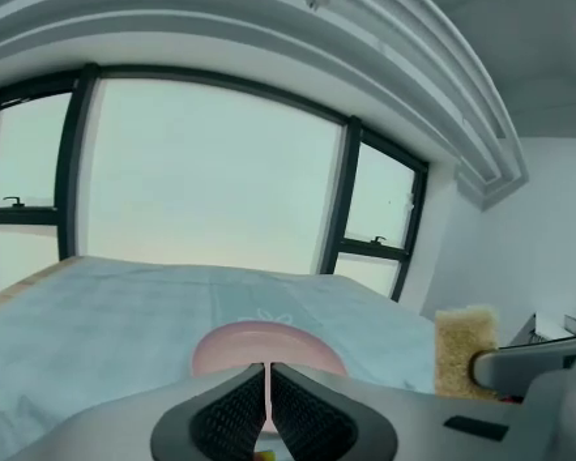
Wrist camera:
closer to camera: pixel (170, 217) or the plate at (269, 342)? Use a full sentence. Of pixel (170, 217) and the plate at (269, 342), nearest the camera position is the plate at (269, 342).
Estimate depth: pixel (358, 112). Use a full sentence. Pixel (358, 112) appears at a camera distance of 1258mm.
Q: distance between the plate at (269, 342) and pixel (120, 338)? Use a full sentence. Taking depth into account, the plate at (269, 342) and pixel (120, 338) are 295mm apart.
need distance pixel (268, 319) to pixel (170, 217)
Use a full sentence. The distance from pixel (268, 319) to pixel (170, 217) is 903mm.
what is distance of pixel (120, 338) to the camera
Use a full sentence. Measured from the camera, pixel (120, 338) is 255mm away.
